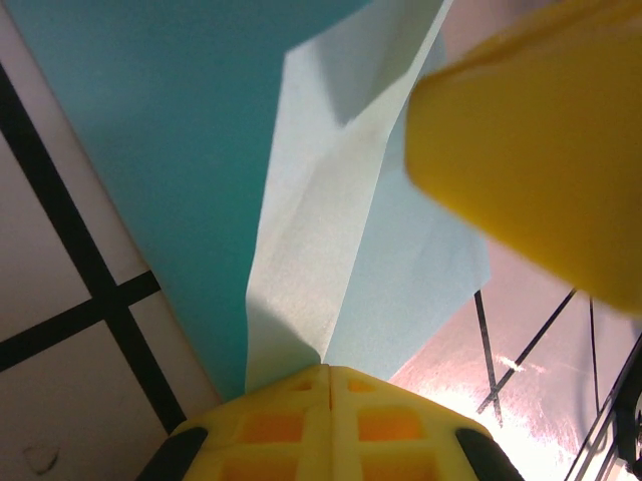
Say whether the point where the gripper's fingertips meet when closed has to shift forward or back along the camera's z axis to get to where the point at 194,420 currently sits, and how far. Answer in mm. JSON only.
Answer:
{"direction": "back", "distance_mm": 26}

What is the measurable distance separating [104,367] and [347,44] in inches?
3.27

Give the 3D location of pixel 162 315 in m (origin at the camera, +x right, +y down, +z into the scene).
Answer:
(-0.028, 0.013, 0.070)

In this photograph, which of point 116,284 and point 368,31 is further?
point 368,31

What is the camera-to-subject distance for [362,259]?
10.0 centimetres

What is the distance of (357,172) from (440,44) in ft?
0.163

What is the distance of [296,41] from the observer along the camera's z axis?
0.271 ft

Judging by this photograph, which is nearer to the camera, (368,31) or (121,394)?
(121,394)

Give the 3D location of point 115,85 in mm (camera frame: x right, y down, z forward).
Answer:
(-32, -25, 62)

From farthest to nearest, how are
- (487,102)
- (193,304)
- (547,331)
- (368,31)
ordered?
(547,331) → (368,31) → (193,304) → (487,102)

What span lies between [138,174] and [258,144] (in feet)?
0.078

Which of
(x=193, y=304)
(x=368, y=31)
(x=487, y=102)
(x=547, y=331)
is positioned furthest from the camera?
(x=547, y=331)

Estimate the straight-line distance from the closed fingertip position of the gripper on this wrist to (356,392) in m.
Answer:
0.018

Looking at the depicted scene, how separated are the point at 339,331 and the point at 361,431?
29mm

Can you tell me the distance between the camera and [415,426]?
0.069 m

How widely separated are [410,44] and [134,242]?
0.280ft

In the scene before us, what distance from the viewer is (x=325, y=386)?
0.260ft

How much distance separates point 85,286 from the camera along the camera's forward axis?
2.46 inches

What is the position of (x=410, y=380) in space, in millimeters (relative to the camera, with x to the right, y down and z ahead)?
(27, 41, 118)

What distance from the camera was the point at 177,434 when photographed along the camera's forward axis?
0.063 metres

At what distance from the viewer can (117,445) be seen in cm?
6.8

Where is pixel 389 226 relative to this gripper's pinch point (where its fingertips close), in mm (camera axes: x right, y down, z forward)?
(17, -38, 12)

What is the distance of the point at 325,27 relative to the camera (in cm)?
8.7

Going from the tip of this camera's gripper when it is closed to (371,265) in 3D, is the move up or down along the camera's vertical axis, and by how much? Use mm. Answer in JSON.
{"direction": "up", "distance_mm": 28}

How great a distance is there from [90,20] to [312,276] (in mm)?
61

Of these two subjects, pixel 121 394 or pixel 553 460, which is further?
pixel 553 460

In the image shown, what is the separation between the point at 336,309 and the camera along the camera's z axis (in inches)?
3.78
